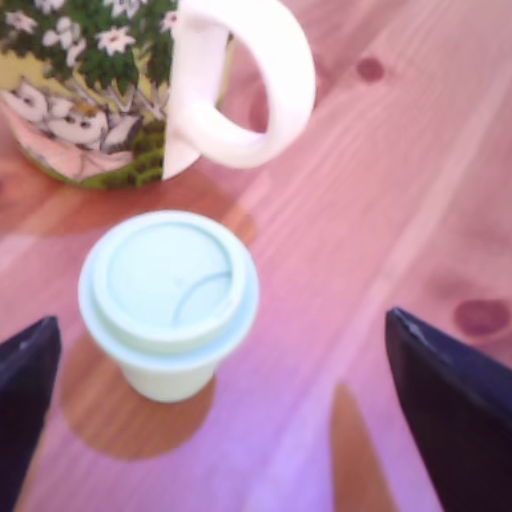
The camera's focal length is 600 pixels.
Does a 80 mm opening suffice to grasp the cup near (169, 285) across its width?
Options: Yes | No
Yes
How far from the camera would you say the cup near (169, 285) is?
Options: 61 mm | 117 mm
117 mm
